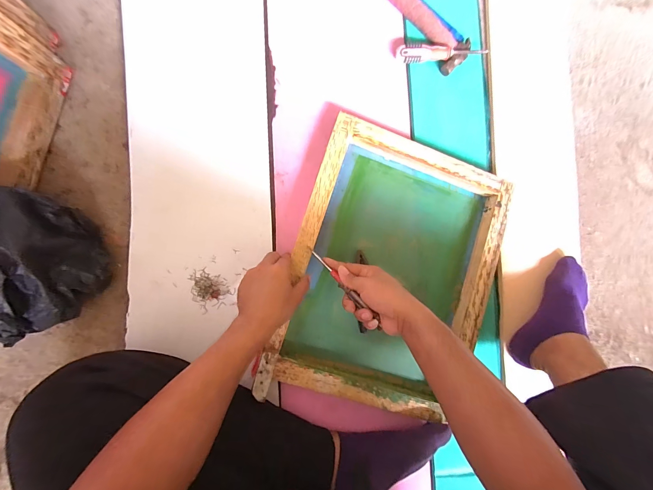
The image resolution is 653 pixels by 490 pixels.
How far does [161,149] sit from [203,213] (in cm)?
12.9

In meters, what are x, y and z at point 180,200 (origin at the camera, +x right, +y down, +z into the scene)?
(-0.251, -0.076, 0.507)

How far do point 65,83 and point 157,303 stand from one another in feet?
1.257

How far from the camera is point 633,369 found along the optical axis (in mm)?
397

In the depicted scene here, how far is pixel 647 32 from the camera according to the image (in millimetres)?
687

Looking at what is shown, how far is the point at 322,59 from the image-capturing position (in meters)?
0.564

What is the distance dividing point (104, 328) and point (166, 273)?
128mm

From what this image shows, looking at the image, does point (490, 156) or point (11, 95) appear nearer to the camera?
point (11, 95)

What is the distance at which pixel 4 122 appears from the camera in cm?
42.8

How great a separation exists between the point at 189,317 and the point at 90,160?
0.990ft

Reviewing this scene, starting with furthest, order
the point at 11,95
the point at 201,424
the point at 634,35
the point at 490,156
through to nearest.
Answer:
the point at 634,35
the point at 490,156
the point at 11,95
the point at 201,424

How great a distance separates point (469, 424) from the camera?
0.344m

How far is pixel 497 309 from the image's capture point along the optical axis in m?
0.591

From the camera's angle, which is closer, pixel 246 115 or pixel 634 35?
pixel 246 115

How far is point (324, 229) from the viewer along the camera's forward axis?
53.7 centimetres

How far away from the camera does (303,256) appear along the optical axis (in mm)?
500

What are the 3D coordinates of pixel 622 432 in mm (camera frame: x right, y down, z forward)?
(358, 227, 357)

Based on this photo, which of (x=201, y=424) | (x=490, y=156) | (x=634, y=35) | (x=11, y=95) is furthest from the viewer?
(x=634, y=35)

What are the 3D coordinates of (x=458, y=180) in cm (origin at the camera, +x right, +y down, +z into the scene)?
(24.8, -12.2, 55.6)

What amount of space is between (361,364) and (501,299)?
1.020 ft

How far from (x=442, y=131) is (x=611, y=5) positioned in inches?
20.39

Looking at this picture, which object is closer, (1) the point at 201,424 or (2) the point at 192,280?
(1) the point at 201,424

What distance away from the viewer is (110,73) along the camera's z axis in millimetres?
505
